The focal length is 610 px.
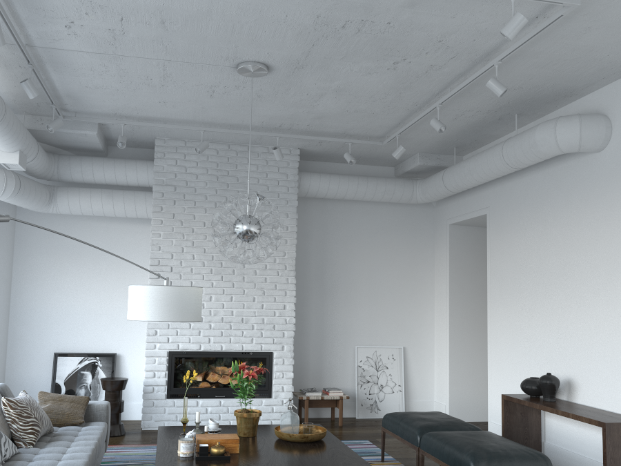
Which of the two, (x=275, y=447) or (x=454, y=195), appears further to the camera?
(x=454, y=195)

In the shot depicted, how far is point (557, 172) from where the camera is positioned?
5652mm

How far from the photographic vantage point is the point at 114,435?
612cm

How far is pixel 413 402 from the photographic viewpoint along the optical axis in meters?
7.82

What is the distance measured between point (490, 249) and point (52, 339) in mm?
5036

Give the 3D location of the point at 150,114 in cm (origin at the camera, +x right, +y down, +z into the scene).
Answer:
(-158, -118, 606)

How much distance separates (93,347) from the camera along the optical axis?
7.03 m

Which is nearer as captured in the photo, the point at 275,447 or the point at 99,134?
the point at 275,447

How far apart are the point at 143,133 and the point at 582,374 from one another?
4.99 meters

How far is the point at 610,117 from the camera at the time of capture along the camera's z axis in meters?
5.00

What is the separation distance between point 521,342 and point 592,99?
7.76 ft

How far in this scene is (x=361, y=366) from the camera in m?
7.68

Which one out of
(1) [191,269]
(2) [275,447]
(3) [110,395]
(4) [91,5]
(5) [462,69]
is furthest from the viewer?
(1) [191,269]

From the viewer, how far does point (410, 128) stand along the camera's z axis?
6387 mm

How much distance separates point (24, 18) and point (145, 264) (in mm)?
3677

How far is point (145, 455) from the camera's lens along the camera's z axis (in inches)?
211

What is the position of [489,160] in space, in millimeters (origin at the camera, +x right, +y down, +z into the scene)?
(1734, -701, 5984)

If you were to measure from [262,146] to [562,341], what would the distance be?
3817mm

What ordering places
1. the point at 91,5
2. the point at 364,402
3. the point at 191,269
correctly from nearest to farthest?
the point at 91,5 → the point at 191,269 → the point at 364,402

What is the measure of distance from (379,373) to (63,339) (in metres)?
3.84

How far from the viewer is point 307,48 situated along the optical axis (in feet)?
14.6

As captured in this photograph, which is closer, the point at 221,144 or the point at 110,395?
the point at 110,395

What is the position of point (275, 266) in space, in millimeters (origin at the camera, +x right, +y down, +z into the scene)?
(-401, 381, 7017)
